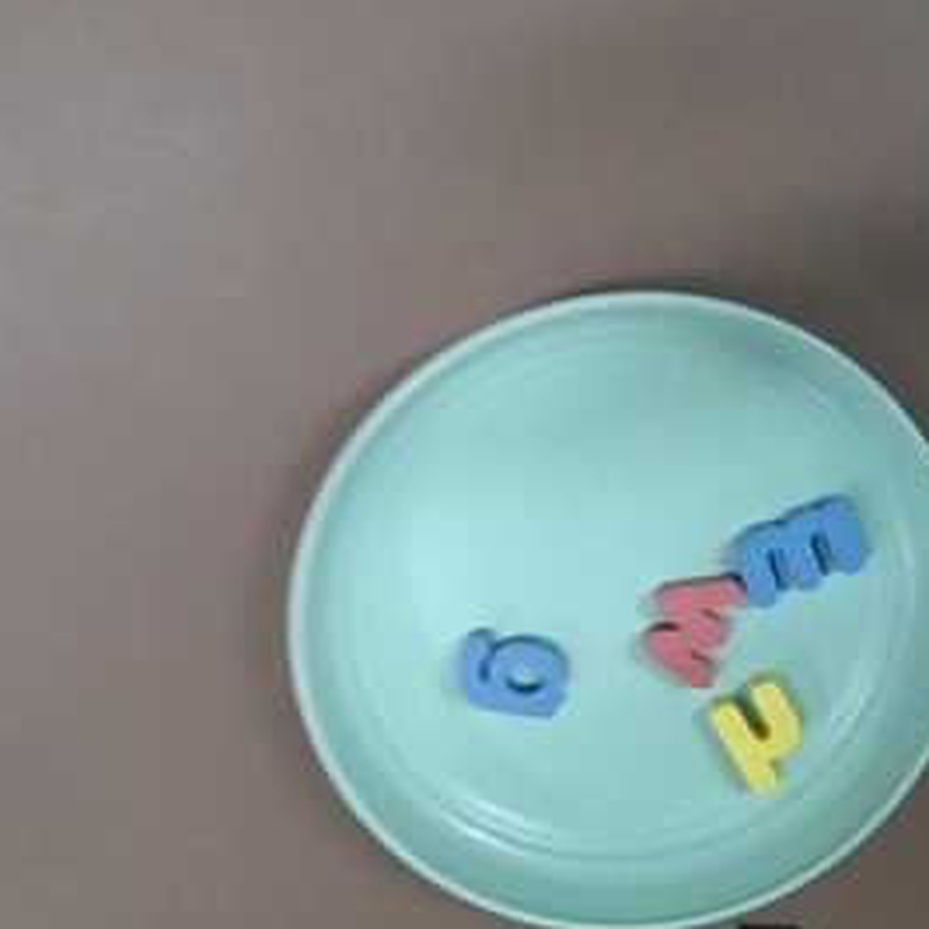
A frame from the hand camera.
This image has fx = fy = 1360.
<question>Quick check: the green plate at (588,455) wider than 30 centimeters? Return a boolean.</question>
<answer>False</answer>
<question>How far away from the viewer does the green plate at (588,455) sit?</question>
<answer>It's about 406 millimeters away.</answer>
